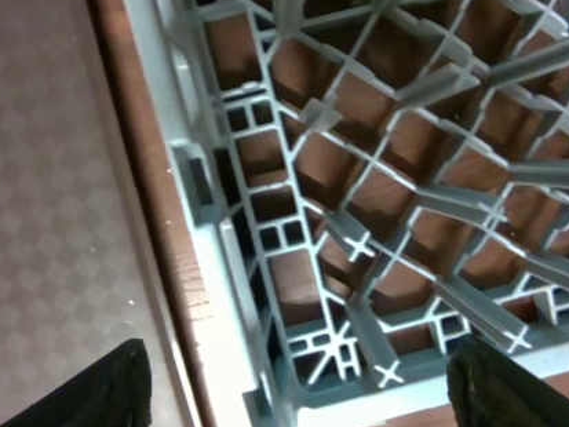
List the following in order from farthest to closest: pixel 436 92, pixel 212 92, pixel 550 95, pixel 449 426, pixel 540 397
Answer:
pixel 449 426
pixel 550 95
pixel 212 92
pixel 436 92
pixel 540 397

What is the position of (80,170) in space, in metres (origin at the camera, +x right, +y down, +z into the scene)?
(-0.115, -0.025, 0.254)

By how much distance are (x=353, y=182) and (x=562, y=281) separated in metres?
0.117

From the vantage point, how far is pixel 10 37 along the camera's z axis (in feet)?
0.805

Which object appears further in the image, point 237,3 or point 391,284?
point 391,284

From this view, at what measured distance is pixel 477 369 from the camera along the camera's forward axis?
0.082 metres

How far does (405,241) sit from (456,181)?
0.054 m

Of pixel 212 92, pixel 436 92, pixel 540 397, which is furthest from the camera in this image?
pixel 212 92

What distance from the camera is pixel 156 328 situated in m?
0.266

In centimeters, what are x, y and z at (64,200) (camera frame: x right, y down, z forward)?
(-12.6, -0.8, 25.7)

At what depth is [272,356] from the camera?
24.8 cm

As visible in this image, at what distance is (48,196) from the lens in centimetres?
25.6

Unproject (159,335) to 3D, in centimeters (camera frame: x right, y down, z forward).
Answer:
(-7.4, 7.2, 26.6)

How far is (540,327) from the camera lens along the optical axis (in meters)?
0.257

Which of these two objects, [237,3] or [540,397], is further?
[237,3]

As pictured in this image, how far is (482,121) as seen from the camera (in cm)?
25.4

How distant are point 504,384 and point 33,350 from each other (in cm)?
27.5

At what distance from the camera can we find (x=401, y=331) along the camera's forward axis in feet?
0.877

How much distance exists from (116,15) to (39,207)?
0.380 feet

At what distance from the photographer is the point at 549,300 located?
9.91 inches

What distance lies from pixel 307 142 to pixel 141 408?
0.186 metres

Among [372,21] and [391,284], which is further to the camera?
[391,284]

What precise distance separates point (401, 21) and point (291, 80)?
0.066 metres
